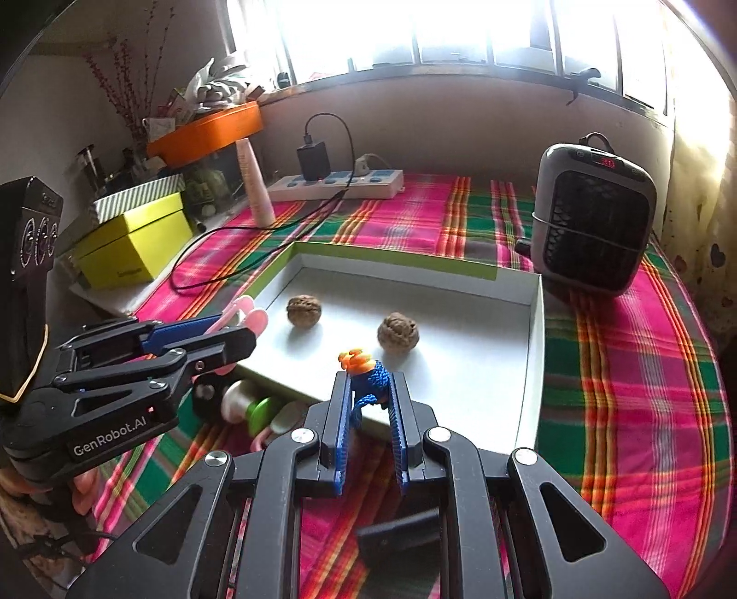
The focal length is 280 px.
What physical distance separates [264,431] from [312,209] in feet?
1.199

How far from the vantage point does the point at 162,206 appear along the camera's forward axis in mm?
382

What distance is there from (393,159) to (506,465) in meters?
0.581

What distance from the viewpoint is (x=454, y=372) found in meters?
0.189

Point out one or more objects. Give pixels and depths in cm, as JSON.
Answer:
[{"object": "blue knitted toy", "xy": [371, 384], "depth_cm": 11.4}]

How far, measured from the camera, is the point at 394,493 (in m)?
0.138

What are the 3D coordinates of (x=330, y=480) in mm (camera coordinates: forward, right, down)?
(65, -10, 46)

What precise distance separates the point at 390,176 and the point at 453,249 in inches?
8.03

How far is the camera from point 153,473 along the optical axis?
154mm

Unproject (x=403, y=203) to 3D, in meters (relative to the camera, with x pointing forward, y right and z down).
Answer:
(0.393, 0.055, -0.153)

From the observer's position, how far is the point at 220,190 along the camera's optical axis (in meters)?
0.507

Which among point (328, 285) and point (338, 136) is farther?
point (338, 136)

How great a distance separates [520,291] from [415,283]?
9.5cm

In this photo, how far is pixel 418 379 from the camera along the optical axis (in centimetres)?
19.0

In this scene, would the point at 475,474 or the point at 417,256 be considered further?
the point at 417,256

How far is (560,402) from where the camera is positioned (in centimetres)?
15.5

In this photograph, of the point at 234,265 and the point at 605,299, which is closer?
the point at 605,299

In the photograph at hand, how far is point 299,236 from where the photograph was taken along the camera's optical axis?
0.364m
